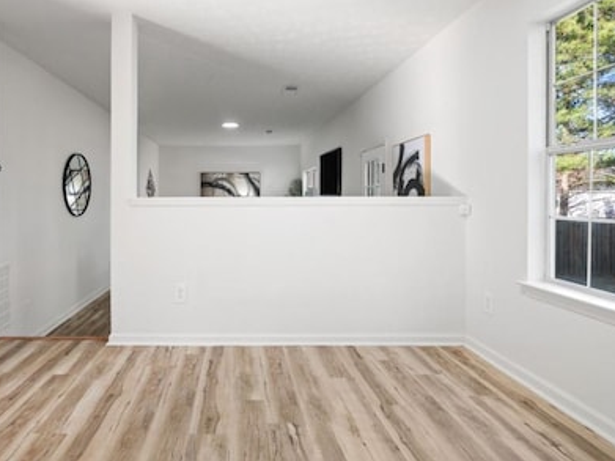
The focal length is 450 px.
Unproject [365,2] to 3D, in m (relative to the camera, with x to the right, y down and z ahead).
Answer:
(0.36, -1.47, 2.87)

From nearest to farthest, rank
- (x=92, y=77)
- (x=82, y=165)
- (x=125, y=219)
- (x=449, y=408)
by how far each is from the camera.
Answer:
1. (x=449, y=408)
2. (x=125, y=219)
3. (x=92, y=77)
4. (x=82, y=165)

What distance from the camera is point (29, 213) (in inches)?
151

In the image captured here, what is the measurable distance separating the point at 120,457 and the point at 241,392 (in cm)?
75

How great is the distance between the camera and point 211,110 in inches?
239

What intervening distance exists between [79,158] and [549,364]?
491cm

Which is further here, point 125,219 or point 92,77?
point 92,77

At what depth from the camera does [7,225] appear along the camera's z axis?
348 centimetres

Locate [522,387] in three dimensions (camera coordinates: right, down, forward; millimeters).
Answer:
(1089, 807, 2640)

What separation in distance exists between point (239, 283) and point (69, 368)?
1188mm

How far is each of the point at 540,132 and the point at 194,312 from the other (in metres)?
2.33

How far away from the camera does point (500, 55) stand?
2740mm

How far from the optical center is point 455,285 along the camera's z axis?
10.9ft

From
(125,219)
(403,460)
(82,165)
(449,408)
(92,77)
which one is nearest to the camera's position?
(403,460)

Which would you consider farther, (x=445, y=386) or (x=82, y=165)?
(x=82, y=165)

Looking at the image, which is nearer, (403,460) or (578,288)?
(403,460)

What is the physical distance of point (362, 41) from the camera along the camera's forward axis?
3.60 meters

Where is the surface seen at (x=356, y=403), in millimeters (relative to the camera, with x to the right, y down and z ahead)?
(211, 830, 2319)

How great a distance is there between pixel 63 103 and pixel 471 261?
4281mm

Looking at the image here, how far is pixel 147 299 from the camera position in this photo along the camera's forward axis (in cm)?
300

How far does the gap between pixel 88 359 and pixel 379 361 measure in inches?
71.1

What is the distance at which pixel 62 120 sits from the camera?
4488mm

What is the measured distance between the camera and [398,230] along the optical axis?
3.26 m
